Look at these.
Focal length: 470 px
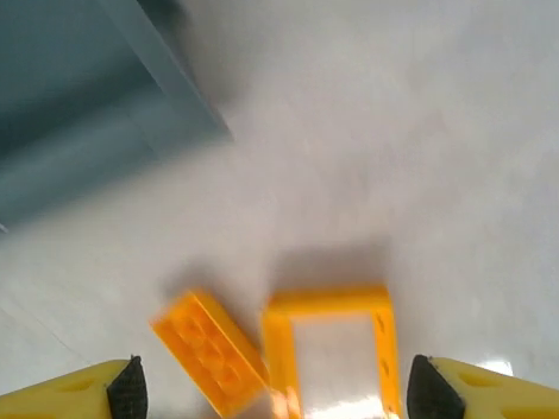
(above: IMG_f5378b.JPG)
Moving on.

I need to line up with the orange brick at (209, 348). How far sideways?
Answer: left by 1.3 inches
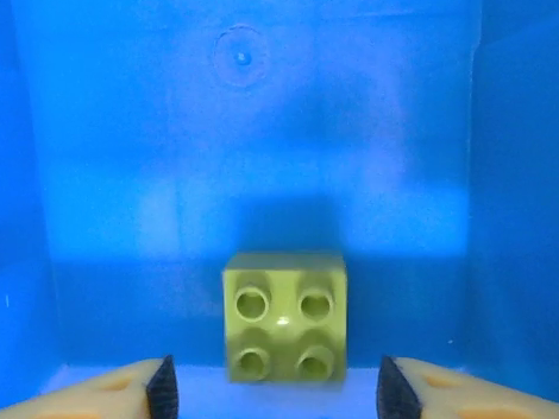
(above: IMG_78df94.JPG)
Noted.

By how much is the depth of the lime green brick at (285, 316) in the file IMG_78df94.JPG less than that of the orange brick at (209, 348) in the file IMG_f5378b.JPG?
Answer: 5.0 inches
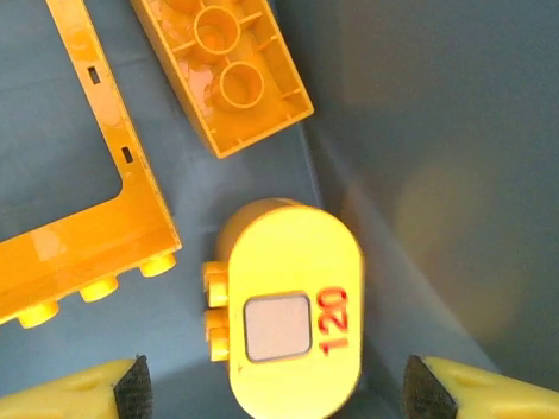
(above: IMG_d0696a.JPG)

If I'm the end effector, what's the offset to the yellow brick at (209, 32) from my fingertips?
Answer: left by 0.7 inches, up by 2.3 inches, forward by 2.9 inches
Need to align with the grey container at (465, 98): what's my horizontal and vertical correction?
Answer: right by 1.3 inches, up by 2.1 inches
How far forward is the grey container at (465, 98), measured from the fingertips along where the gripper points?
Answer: about 0.6 inches
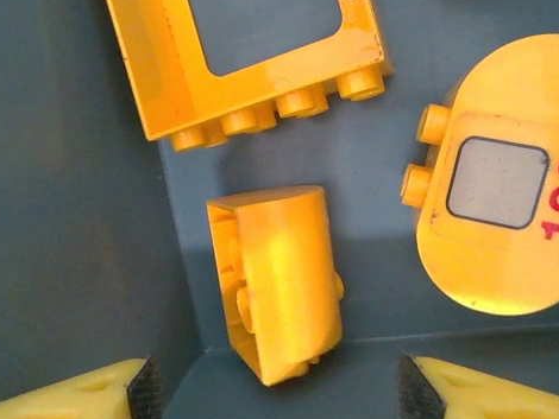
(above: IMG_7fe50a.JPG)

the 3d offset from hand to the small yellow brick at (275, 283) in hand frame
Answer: left by 0.0 inches, up by 0.1 inches, forward by 1.2 inches
